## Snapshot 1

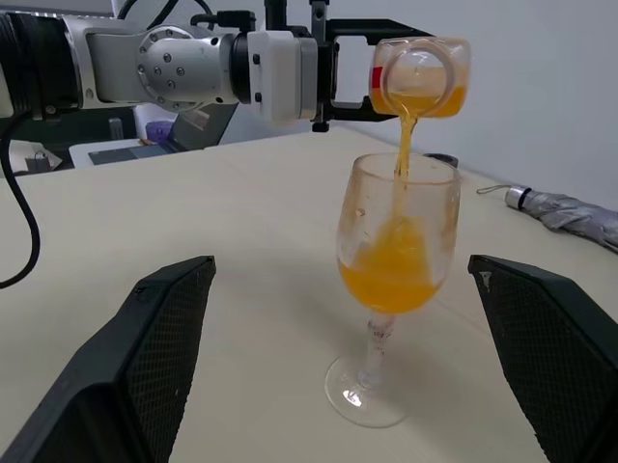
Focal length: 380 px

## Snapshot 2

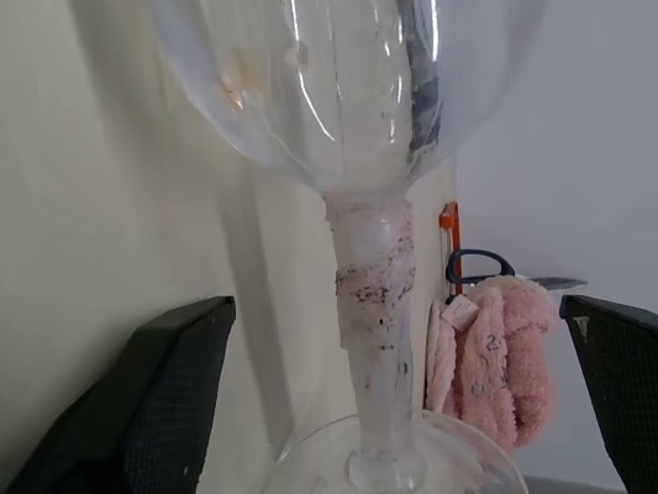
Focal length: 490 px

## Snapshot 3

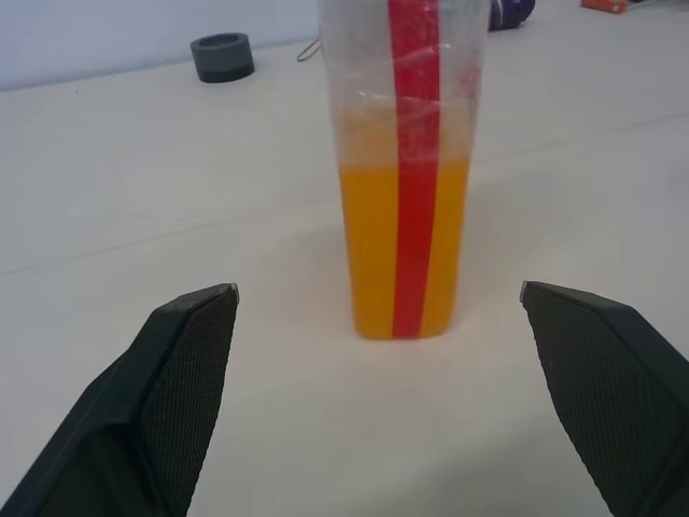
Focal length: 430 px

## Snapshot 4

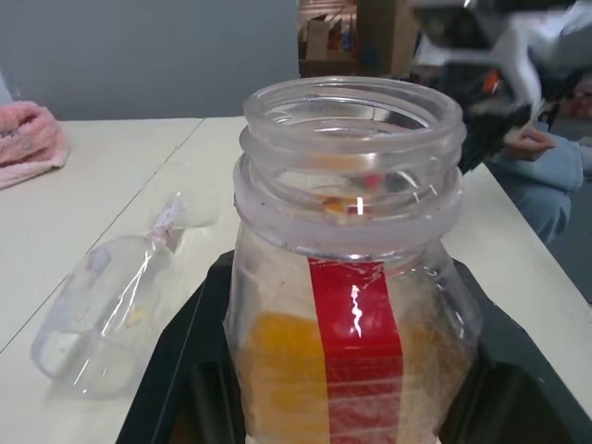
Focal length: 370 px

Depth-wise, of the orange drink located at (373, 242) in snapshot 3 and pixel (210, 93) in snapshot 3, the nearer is the orange drink located at (373, 242) in snapshot 3.
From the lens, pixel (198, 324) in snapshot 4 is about 65 millimeters away.
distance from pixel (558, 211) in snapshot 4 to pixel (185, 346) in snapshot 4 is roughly 990 millimeters
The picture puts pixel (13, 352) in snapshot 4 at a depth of 231 millimeters.
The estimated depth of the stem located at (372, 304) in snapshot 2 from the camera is 95 millimeters.
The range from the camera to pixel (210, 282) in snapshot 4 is 73 millimeters.
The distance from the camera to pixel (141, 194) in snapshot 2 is 89 millimeters.
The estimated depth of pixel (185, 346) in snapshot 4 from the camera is 61 millimeters.
